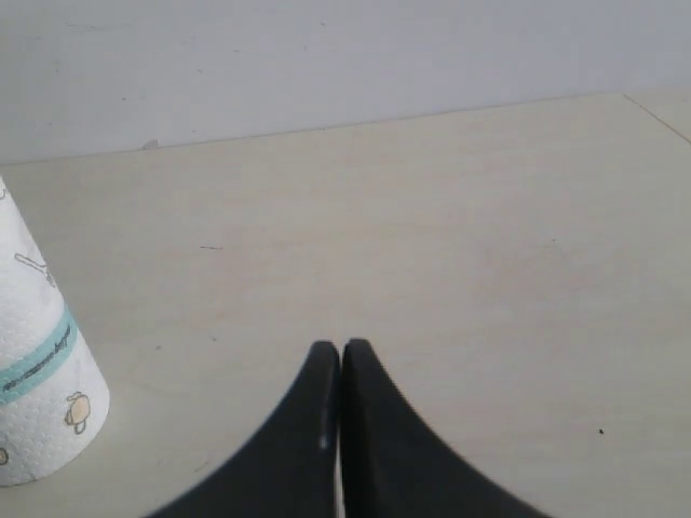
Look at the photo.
Prompt: Determine whether the spot at pixel column 428, row 407 is positioned at a distance of less than 620 millimetres from the camera. Yes or no?
Response: yes

Prompt: What's the camera depth reading for the spot at pixel column 428, row 182? (Unit: millimeters)
Response: roughly 540 millimetres

Prompt: The spot at pixel column 257, row 367 or the spot at pixel column 451, row 89: which one is nearer the camera?
Response: the spot at pixel column 257, row 367

Prompt: Which sits closer to the camera, the spot at pixel column 552, row 60 or the spot at pixel column 658, row 311, in this frame?
Response: the spot at pixel column 658, row 311

Prompt: I need the actual distance from the spot at pixel column 552, row 60 to the spot at pixel column 652, row 378, not the on-screen one. (Unit: millimeters)
Response: roughly 447 millimetres

Prompt: Estimate how far from the lens the spot at pixel column 652, row 378 is. (Unit: millimeters)
Response: roughly 320 millimetres

